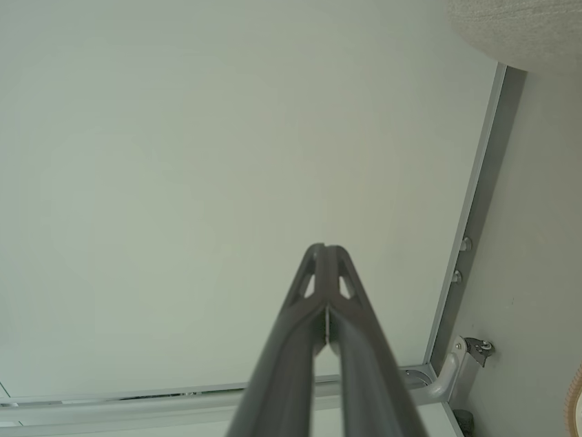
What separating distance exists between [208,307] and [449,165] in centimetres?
64.0

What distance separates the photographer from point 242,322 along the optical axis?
0.874 metres

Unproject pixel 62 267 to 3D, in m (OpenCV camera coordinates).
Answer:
(-0.495, 0.106, 0.770)

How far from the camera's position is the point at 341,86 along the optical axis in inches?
25.63

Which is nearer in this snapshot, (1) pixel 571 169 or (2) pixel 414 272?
(1) pixel 571 169

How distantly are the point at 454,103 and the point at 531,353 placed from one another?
50.7cm

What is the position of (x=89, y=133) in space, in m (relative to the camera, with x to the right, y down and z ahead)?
(-0.362, -0.152, 0.661)

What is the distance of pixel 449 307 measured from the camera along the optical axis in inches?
35.70

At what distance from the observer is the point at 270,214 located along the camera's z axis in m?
0.756

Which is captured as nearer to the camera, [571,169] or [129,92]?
[571,169]

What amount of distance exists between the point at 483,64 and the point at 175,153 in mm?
591

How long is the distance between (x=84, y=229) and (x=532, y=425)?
977 mm

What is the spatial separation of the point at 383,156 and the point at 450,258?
1.061 ft

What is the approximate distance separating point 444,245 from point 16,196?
91.0 centimetres

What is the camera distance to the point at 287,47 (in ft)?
2.066

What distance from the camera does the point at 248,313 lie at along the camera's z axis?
0.864 metres

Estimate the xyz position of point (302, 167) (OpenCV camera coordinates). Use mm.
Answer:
(25, -102, 717)

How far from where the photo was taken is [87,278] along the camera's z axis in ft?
2.583

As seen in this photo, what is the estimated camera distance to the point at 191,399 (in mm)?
909

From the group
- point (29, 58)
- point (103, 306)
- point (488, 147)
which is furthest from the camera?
point (103, 306)

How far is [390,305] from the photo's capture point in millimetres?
880

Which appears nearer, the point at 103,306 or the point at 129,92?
the point at 129,92

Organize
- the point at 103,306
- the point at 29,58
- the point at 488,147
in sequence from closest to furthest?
the point at 29,58, the point at 488,147, the point at 103,306
